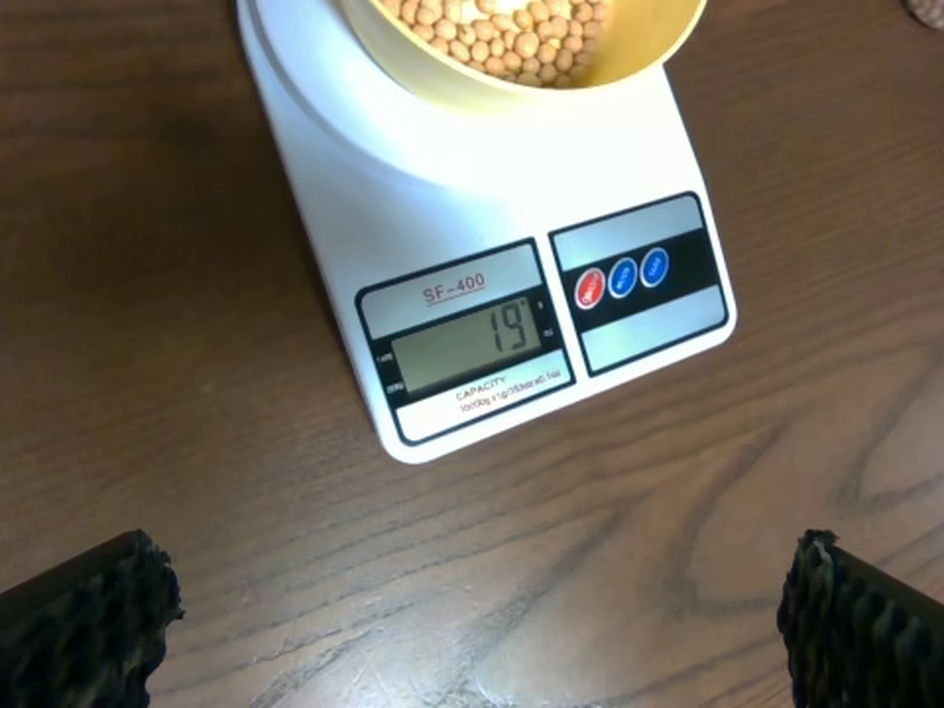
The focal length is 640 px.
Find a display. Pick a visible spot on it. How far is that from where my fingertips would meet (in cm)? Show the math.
Where the fingertips would meet: pixel (476, 580), depth: about 9.5 cm
Display: pixel (484, 337), depth: about 22.3 cm
Ahead = object depth - fingertip depth = 22.3 - 9.5 = 12.8 cm
Right of the fingertips: about 0.2 cm
Down from the fingertips: about -4.0 cm
Distance = sqrt(ahead^2 + right^2 + down^2) = sqrt(12.8^2 + 0.2^2 + (-4.0)^2) = 13.4 cm
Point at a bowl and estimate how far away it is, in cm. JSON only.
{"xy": [419, 67], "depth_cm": 17.1}
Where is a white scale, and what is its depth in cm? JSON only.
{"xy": [514, 236], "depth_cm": 22.6}
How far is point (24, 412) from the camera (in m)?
0.197
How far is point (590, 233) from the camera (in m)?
0.235
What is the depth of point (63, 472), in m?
0.198
